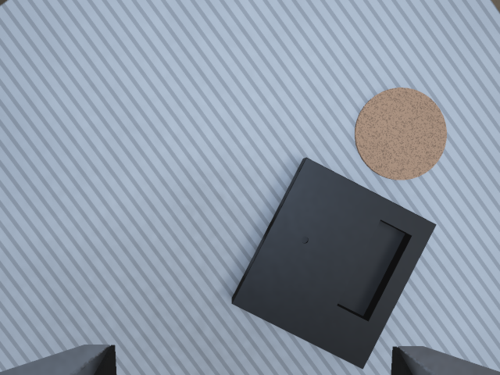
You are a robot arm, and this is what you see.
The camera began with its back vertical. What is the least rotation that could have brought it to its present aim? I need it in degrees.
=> 88
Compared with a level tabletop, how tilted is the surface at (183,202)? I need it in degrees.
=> 0
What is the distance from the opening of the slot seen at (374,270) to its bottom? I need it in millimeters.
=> 18
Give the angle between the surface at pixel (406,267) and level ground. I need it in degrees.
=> 0
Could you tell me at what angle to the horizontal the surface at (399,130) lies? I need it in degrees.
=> 0
